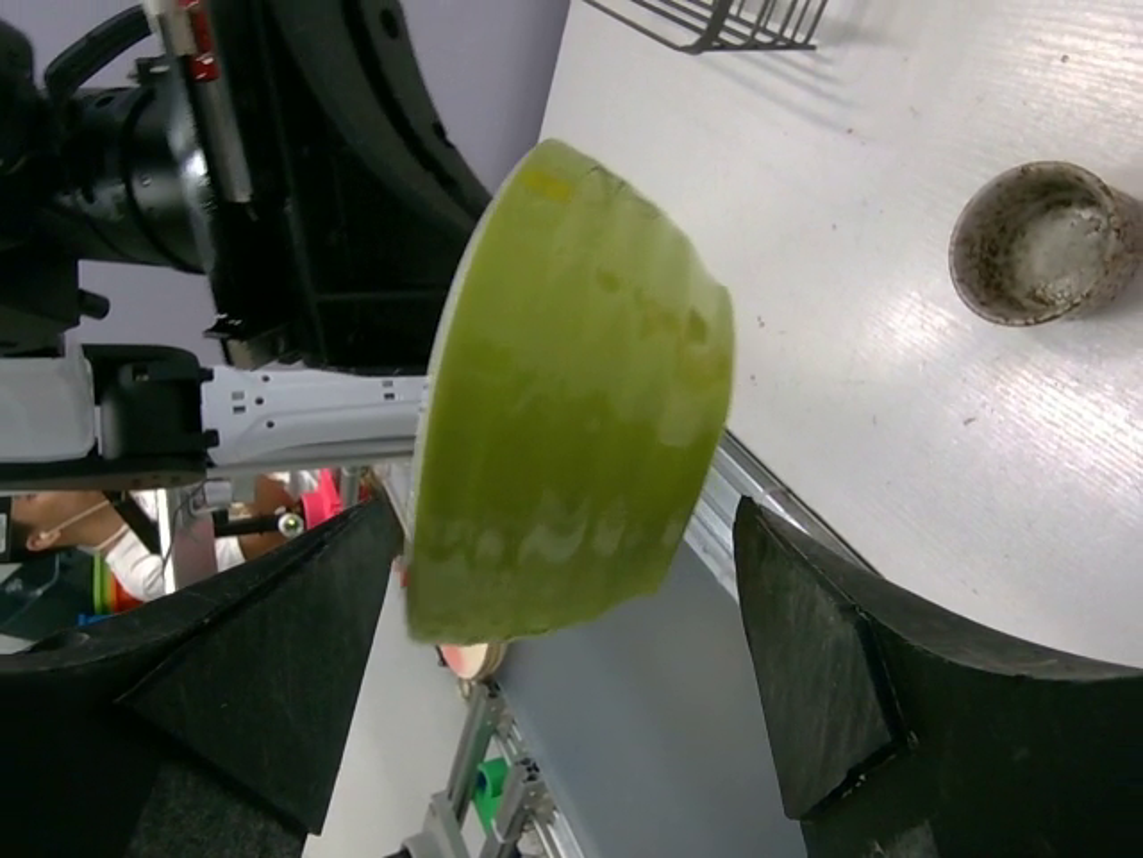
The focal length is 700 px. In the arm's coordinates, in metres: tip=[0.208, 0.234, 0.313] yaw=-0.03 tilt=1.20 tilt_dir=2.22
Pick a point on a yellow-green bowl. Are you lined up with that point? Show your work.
Yellow-green bowl: pixel (581, 370)
Spot straight below the gripper: right of the image
Gap right in the image ≈ 0.033 m (measured parallel to the ground, though from here the point appears left of the landing spot)
Gap up in the image ≈ 0.030 m
Image right, in the arm's axes = (cos(yaw), sin(yaw)) = (cos(-0.03), sin(-0.03)) = (1.000, -0.030)
Image up, in the arm's axes = (-sin(yaw), cos(yaw)) = (0.030, 1.000)
Move = gap right × image right + gap up × image up = 0.033 × (1.000, -0.030) + 0.030 × (0.030, 1.000) = (0.034, 0.029) m
New position = tip + move = (0.208, 0.234) + (0.034, 0.029) = (0.242, 0.263) m
Length of the move = √(0.034² + 0.029²) = 0.045 m
Lined up (within 0.02 m)? 0.045 ≥ 0.02, so no
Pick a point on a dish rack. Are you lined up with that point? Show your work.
Dish rack: pixel (792, 25)
Spot straight below the gripper: right of the image
Gap right in the image ≈ -0.210 m
Gap up in the image ≈ 0.262 m
Image right, in the arm's axes = (cos(yaw), sin(yaw)) = (cos(-0.03), sin(-0.03)) = (1.000, -0.030)
Image up, in the arm's axes = (-sin(yaw), cos(yaw)) = (0.030, 1.000)
Move = gap right × image right + gap up × image up = -0.210 × (1.000, -0.030) + 0.262 × (0.030, 1.000) = (-0.202, 0.268) m
New position = tip + move = (0.208, 0.234) + (-0.202, 0.268) = (0.006, 0.502) m
Length of the move = √((-0.202)² + 0.268²) = 0.336 m
Lined up (within 0.02 m)? 0.336 ≥ 0.02, so no
